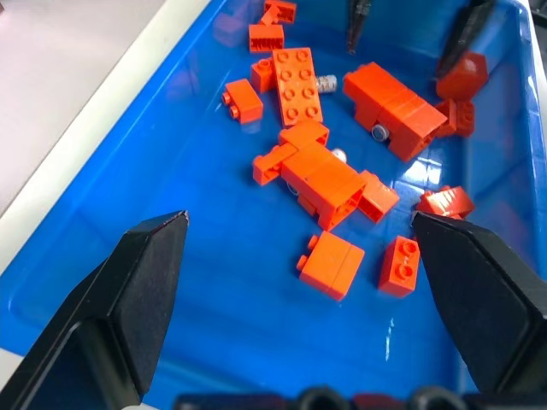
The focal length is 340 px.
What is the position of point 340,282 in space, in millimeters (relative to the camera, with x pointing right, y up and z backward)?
(36, -40, -180)

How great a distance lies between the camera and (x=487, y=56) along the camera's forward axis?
270mm

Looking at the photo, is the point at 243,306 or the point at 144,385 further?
the point at 243,306

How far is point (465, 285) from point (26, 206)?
0.235 metres

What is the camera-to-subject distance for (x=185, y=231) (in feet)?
0.312

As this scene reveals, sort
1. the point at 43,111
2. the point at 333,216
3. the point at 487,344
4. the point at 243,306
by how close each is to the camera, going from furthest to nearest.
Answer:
the point at 43,111 → the point at 333,216 → the point at 243,306 → the point at 487,344

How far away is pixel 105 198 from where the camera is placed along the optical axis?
0.165 meters

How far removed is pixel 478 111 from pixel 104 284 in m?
0.282

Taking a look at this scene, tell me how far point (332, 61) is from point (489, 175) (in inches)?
6.11

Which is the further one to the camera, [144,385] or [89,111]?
[89,111]

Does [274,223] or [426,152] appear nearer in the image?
[274,223]

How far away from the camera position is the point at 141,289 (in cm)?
6.8

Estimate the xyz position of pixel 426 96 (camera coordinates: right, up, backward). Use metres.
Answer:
(0.128, 0.092, -0.279)

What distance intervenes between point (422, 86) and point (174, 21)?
226mm

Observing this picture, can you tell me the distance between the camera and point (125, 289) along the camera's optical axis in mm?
63

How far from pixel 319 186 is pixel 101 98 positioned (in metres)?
0.179

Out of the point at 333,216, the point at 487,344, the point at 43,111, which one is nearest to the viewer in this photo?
the point at 487,344

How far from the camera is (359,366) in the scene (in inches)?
6.81

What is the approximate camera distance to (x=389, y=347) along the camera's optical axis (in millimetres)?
179

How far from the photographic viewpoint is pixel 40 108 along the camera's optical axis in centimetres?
24.3

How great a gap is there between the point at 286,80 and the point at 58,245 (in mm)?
177

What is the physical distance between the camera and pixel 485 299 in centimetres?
6.8

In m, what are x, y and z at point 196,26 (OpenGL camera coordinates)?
(-0.049, 0.116, -0.215)
